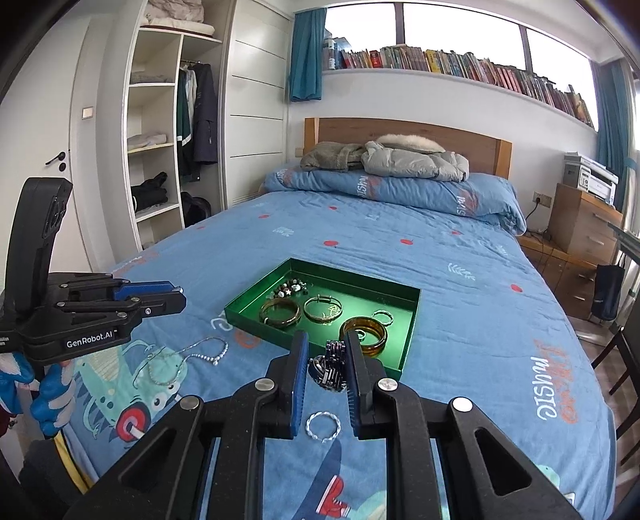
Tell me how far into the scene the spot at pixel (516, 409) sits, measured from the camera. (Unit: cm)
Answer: 23.5cm
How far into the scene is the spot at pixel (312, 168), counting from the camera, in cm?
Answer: 137.0cm
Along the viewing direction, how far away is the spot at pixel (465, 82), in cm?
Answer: 112.5cm
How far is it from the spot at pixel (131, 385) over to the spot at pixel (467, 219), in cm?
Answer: 141.6cm
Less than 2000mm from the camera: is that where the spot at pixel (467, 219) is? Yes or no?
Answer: yes
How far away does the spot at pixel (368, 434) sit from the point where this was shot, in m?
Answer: 0.066m
